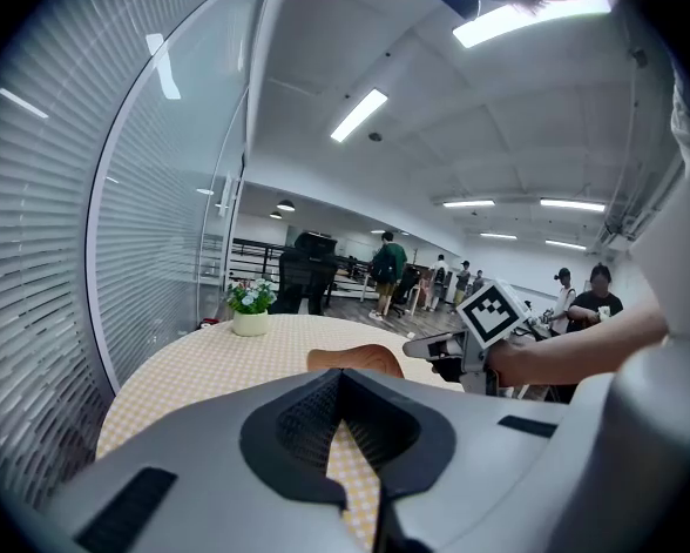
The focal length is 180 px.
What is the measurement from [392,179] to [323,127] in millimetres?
2200

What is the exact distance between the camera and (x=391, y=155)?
359.4 cm

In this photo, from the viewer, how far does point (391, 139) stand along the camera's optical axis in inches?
121.21

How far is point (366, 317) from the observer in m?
3.279

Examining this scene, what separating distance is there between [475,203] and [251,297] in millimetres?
4397

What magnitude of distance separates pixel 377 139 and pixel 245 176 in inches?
93.91

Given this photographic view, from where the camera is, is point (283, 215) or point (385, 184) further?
point (283, 215)

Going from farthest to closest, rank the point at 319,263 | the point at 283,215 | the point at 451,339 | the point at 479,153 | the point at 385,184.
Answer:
the point at 283,215, the point at 385,184, the point at 479,153, the point at 319,263, the point at 451,339

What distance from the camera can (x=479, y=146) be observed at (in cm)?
246.4

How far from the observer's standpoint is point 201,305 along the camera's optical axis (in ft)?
4.217

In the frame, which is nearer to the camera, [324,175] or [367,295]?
[324,175]

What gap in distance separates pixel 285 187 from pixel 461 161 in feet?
12.233

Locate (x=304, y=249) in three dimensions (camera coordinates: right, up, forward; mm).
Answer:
(-310, 209, 1333)

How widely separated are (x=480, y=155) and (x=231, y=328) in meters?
4.593

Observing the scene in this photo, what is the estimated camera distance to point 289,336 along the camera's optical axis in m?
0.593

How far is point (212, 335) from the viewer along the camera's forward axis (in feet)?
1.525

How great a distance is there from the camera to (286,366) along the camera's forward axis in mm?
432

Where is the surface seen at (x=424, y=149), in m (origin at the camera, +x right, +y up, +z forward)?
(1.662, 2.658, 3.111)

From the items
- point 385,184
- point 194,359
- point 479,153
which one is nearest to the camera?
point 194,359

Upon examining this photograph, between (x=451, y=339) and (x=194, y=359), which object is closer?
(x=451, y=339)

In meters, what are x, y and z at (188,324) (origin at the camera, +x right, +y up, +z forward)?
(-1.093, -0.330, 0.963)

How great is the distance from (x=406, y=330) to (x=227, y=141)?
349.8 cm

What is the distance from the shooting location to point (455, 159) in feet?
10.040
